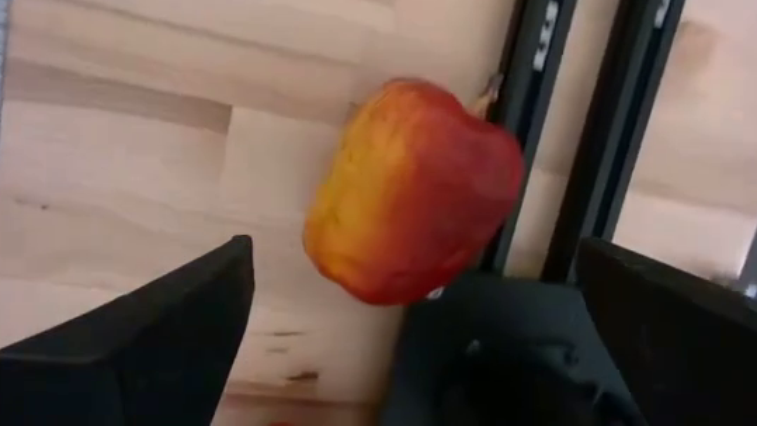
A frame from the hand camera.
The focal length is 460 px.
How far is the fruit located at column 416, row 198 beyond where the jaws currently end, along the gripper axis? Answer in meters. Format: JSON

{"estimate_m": 0.042}

